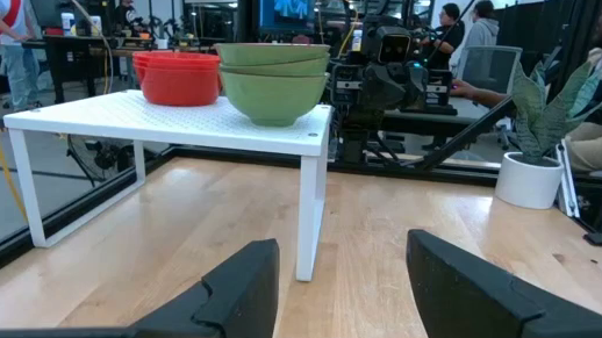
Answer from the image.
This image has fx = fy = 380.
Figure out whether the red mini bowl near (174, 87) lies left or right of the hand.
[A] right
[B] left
[B] left

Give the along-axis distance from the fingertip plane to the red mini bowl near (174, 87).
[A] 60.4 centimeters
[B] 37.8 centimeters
[B] 37.8 centimeters

